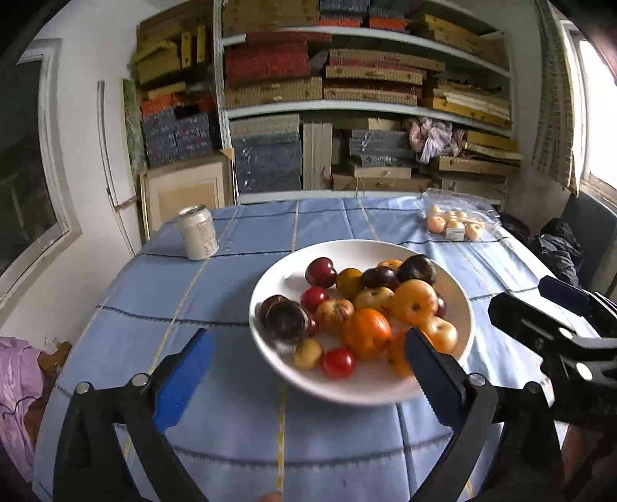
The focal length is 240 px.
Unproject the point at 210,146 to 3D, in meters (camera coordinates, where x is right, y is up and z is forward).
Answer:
(-0.594, 0.697, 1.211)

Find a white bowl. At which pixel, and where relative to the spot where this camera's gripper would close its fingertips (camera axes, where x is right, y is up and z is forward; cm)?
[459,348], offset (14.9, -4.9, 6.0)

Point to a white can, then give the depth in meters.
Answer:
[199,232], 0.372 meters

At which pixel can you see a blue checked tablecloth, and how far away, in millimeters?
(231, 294), 326 millimeters

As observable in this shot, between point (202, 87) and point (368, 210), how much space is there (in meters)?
1.591

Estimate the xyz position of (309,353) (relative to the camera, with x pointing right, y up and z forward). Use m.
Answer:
(0.000, -0.082, 0.205)

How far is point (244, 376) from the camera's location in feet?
0.713

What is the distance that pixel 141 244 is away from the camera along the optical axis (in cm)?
128.8

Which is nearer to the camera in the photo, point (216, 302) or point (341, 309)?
point (341, 309)

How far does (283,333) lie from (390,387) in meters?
0.112

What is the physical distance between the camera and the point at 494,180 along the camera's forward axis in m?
1.148

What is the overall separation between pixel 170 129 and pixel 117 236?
2.418 feet

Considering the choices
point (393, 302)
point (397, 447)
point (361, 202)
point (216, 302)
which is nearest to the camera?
point (397, 447)

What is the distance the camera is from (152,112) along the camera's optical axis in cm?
105.2

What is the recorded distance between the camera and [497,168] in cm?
106.9

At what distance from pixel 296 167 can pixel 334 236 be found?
3.187ft

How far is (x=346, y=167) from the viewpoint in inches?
52.83

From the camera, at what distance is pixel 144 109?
1026mm

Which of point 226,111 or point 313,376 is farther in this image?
point 226,111

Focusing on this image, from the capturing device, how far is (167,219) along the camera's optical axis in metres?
1.243
